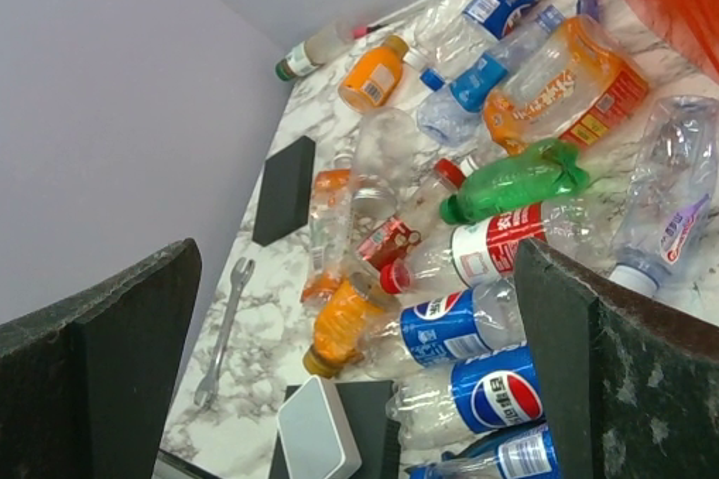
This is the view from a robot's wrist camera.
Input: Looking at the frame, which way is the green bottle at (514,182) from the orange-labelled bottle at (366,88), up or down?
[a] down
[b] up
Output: a
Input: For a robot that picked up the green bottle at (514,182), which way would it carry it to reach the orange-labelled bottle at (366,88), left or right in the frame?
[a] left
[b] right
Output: a
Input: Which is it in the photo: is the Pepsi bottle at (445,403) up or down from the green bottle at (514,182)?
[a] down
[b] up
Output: a
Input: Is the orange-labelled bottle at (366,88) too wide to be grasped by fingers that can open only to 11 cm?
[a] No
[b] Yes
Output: a
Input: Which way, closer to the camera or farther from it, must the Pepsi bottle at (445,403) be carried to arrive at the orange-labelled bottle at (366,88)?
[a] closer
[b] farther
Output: b
